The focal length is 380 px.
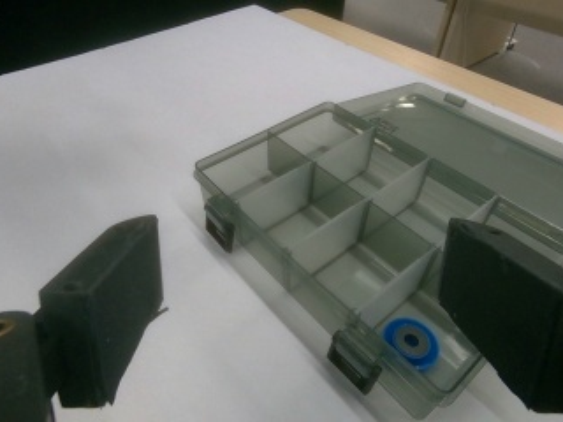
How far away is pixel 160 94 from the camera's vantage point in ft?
1.321

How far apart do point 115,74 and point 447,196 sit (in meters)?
0.379

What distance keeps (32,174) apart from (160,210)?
0.124 metres

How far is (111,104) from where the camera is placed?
386 mm

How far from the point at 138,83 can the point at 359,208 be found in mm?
313

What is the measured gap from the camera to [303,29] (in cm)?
53.1

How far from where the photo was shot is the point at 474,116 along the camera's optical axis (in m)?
0.363

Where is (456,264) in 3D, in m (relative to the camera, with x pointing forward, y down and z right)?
(0.091, 0.013, 0.041)

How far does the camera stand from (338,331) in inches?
7.28

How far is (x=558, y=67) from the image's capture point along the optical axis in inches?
71.14

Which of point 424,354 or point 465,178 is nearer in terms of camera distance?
point 424,354

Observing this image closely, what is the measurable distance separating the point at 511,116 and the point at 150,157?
1.101 ft

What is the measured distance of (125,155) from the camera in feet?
1.074

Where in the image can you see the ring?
(410,343)

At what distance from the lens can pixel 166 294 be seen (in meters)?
0.231

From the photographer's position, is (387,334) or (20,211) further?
(20,211)

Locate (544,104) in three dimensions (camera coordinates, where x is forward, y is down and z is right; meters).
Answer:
(0.428, -0.116, 0.287)

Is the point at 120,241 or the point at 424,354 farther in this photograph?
the point at 424,354
